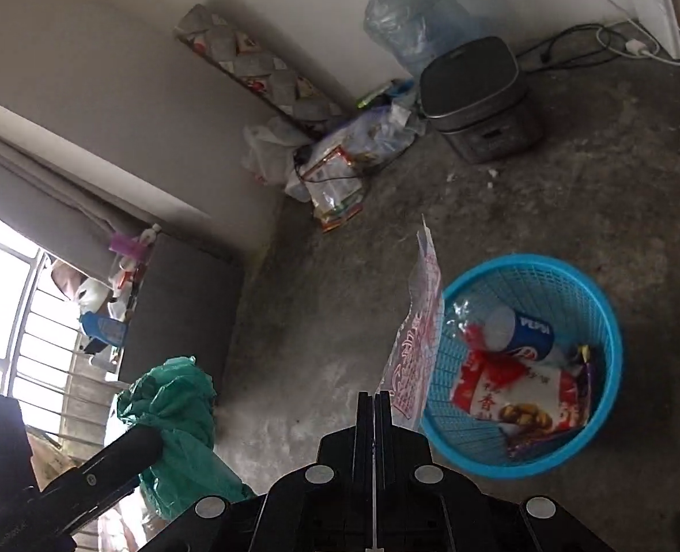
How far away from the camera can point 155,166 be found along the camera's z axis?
1.098m

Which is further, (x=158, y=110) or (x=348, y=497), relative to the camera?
(x=158, y=110)

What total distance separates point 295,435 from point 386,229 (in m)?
0.578

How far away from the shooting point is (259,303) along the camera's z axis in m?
1.224

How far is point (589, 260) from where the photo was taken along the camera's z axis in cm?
49.4

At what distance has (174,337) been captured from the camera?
114.8 cm

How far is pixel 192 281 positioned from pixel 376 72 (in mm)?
1029

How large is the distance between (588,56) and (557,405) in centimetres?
91.9

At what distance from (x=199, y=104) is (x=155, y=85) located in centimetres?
20.8

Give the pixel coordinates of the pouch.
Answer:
(418, 342)

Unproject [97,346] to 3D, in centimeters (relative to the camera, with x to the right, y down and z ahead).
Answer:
(-135.8, 33.4, 159.3)

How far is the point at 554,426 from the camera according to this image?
0.320 metres

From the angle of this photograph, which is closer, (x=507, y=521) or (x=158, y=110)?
(x=507, y=521)

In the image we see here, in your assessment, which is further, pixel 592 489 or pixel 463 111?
pixel 463 111

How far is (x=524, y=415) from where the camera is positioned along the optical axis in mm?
348

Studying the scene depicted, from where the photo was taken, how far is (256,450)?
923 millimetres

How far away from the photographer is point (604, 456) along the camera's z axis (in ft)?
1.158

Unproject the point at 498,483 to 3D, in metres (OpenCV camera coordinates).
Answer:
(0.248, 0.328, 0.451)
